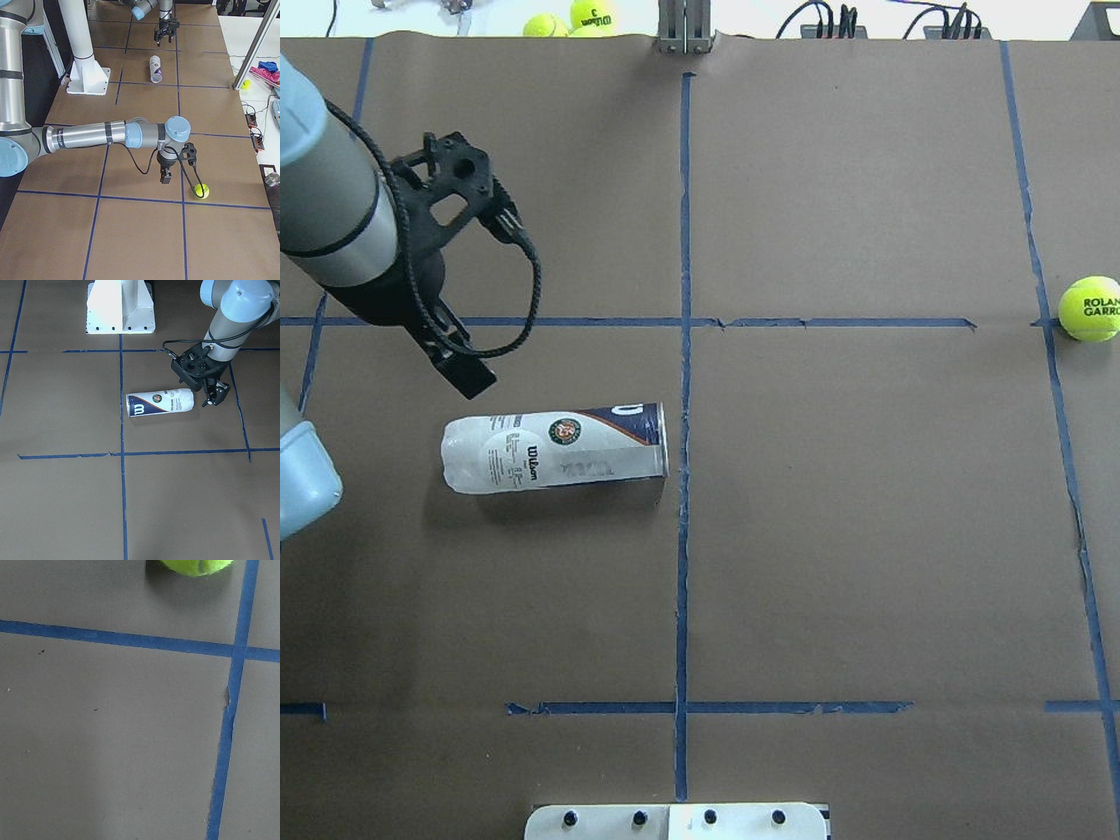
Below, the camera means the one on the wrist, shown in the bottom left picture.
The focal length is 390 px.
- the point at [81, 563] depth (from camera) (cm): 31
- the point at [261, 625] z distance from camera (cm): 32
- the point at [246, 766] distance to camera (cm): 33
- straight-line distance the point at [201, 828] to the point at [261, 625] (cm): 17
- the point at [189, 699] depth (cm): 32
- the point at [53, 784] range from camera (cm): 32
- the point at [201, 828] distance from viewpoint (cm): 33
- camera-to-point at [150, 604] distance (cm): 32
